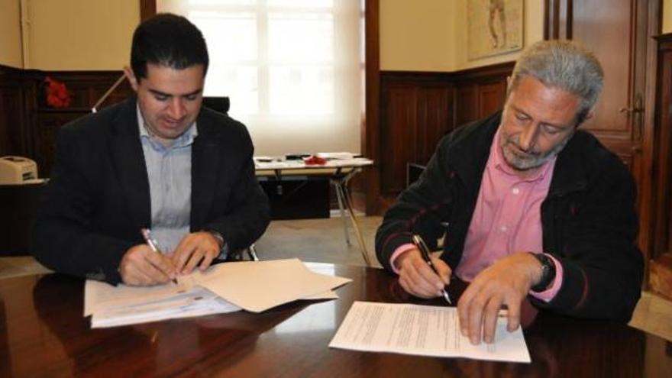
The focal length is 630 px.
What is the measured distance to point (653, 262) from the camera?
3678mm

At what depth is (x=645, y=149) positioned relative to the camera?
368 centimetres

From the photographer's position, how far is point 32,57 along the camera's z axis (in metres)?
5.63

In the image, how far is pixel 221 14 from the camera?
6012 millimetres

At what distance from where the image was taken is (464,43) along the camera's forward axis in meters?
6.07

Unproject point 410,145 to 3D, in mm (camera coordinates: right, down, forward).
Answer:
(751, -439, 6336)

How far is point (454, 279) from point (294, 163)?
2.95m

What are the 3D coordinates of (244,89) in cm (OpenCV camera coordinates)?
(-89, -97, 612)

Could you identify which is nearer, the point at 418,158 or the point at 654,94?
the point at 654,94

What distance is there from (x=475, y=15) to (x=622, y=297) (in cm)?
500

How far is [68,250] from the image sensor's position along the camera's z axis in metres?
1.41

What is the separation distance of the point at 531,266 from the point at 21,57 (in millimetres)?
5550

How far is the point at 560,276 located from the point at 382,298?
0.34m

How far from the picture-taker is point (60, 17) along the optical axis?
566cm

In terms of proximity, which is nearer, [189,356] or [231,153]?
[189,356]

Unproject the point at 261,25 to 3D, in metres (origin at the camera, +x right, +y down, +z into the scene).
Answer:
(-0.72, -1.58, 6.09)

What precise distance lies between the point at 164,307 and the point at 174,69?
58 cm

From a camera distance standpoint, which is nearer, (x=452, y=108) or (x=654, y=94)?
(x=654, y=94)

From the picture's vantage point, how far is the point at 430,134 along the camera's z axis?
6367 millimetres

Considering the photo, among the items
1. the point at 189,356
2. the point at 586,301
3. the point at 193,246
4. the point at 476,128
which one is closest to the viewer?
the point at 189,356

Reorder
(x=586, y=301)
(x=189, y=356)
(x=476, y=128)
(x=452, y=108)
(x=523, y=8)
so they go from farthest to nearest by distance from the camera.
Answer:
(x=452, y=108), (x=523, y=8), (x=476, y=128), (x=586, y=301), (x=189, y=356)

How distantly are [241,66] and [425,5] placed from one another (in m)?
1.90

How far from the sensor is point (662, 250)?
364 centimetres
